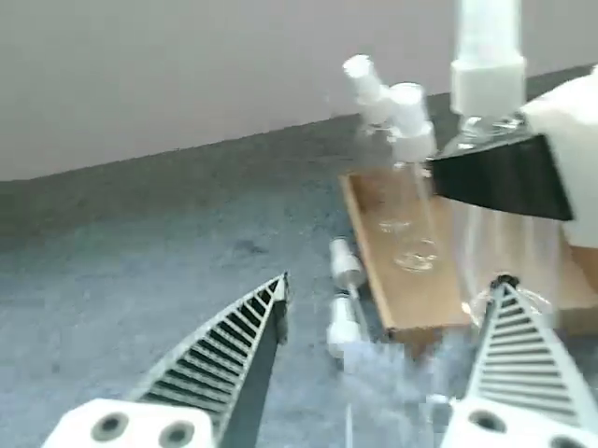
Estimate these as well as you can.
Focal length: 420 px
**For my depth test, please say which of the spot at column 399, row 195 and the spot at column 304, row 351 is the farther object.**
Of the spot at column 399, row 195 and the spot at column 304, row 351, the more remote from the camera is the spot at column 399, row 195.

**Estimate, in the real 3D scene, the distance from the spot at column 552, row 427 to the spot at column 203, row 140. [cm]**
distance from the spot at column 552, row 427 to the spot at column 203, row 140 is roughly 47.1 cm

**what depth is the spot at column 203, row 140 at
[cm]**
The camera sees the spot at column 203, row 140 at a depth of 49.4 cm.

